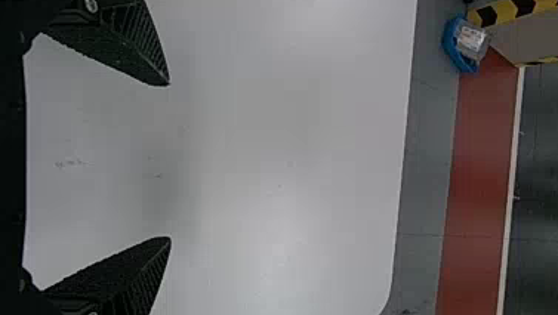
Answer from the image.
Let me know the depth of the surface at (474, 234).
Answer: That's 2.040 meters.
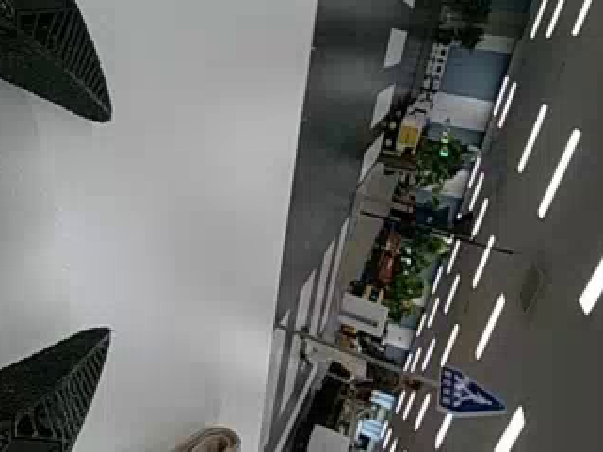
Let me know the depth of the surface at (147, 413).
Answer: That's 0.330 meters.
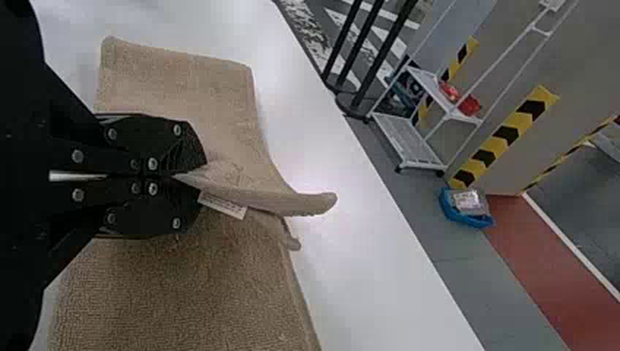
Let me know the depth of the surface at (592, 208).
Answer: That's 2.951 meters.
